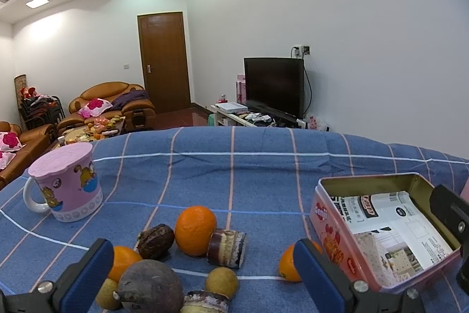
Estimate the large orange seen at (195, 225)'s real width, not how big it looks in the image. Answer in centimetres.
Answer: Looks like 3.3 centimetres.
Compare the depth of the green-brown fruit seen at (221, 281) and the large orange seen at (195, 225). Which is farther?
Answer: That's the large orange.
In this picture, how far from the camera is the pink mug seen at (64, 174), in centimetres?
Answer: Roughly 22.7 centimetres.
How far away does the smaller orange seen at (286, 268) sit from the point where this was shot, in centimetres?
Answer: Somewhere near 16.0 centimetres.
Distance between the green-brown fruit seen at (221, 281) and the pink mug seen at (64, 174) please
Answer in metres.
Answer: I get 0.216 metres.
